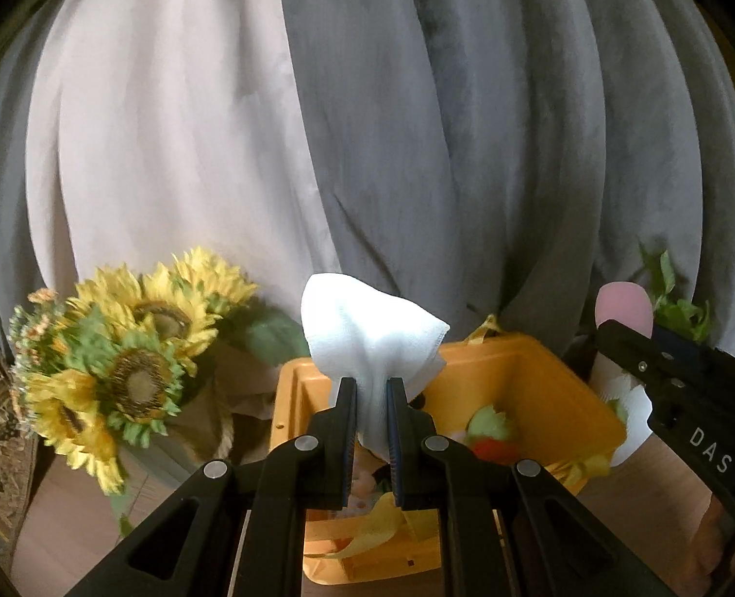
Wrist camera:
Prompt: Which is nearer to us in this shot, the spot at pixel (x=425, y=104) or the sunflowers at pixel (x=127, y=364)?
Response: sunflowers at pixel (x=127, y=364)

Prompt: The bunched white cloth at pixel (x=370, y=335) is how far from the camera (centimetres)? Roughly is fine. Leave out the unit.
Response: 13

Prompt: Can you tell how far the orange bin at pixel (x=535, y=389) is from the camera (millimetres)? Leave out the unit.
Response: 289

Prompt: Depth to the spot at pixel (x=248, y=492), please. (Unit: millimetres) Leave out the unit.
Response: 60

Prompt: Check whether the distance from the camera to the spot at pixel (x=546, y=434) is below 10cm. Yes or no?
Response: No.

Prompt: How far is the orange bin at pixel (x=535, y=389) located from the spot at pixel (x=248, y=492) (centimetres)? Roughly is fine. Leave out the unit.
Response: 32

